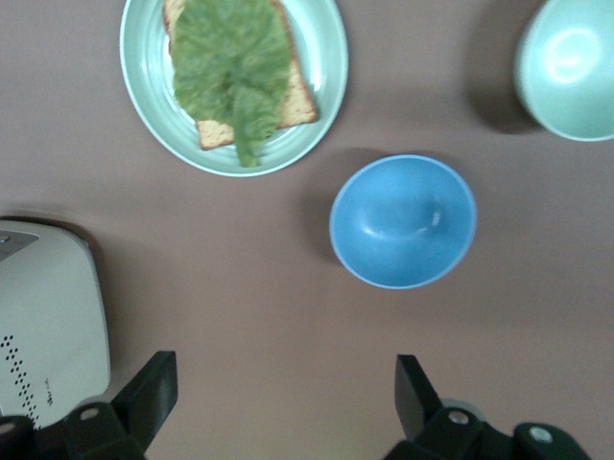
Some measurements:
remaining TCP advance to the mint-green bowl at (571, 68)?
18.6 cm.
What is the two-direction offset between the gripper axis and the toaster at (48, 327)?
23.5 cm to the left; 4.1 cm down.
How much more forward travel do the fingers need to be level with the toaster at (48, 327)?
17.8 cm.
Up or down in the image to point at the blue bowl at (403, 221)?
Up.
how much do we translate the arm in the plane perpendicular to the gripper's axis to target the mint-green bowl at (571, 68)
24.5 cm to the right; 19.6 cm up.
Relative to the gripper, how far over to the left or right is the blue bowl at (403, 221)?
10.9 cm to the right.
